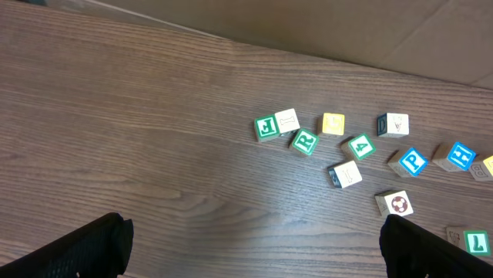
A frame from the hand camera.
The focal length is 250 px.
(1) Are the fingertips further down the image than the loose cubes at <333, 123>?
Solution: Yes.
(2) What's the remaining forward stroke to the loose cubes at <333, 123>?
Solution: About 26 cm.
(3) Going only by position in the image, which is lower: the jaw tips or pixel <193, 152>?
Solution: The jaw tips.
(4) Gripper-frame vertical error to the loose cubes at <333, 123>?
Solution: Down by 6 cm.
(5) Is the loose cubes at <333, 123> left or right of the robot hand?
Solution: Right.
